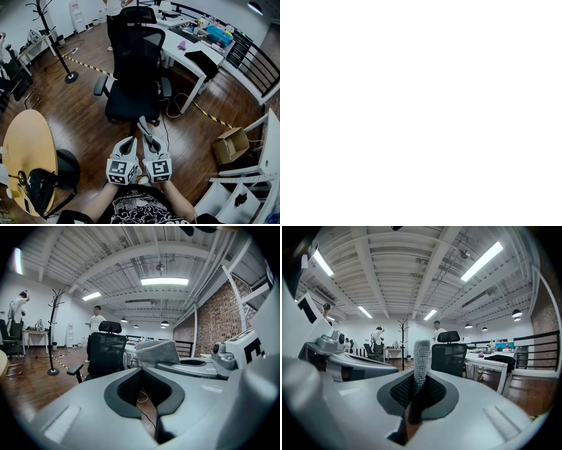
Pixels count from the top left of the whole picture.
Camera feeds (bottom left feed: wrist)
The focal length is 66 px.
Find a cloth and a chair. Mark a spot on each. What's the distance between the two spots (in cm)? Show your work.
Cloth: pixel (159, 352), depth ~ 12.8 cm
Chair: pixel (107, 352), depth ~ 83.0 cm
Offset in the image plane ~ 51.7 cm
Depth offset = 83.0 - 12.8 = 70.2 cm
Straight-line distance = sqrt(offset in the image plane**2 + depth offset**2) = sqrt(51.7**2 + 70.2**2) = 87.2 cm
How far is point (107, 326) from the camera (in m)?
0.959
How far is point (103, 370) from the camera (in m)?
0.736
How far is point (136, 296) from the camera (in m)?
2.818
